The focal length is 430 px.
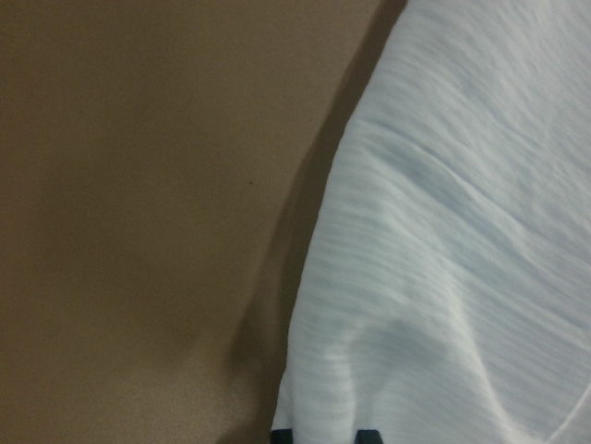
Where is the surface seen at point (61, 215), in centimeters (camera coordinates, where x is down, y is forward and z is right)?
(-0.3, 13.3, -7.2)

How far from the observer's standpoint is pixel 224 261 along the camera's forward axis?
146 millimetres

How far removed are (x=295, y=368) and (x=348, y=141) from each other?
7.9 centimetres

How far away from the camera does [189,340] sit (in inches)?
5.73

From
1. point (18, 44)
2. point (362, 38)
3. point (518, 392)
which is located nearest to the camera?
point (18, 44)

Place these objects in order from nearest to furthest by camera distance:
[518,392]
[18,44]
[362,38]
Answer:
[18,44]
[362,38]
[518,392]

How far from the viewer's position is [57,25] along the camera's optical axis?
127 mm

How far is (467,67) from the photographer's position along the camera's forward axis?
0.510 feet

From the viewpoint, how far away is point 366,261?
0.148 metres

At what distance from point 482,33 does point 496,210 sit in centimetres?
6.5

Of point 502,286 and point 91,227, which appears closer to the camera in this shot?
point 91,227

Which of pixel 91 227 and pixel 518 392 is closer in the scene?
pixel 91 227

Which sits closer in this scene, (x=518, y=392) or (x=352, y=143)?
(x=352, y=143)

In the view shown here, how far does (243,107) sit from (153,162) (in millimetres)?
34

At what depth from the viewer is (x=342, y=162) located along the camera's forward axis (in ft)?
0.485

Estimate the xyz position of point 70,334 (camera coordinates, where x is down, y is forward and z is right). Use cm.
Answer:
(3.5, 13.7, -7.2)

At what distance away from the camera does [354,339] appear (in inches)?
5.77

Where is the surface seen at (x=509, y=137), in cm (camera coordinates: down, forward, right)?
(-3.3, 16.3, 8.1)

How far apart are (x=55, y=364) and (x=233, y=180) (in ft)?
0.267

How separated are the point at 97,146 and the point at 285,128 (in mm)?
60

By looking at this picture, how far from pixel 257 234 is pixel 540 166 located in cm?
11.5

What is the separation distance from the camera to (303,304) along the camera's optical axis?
5.83 inches

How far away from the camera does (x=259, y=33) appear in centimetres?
14.1
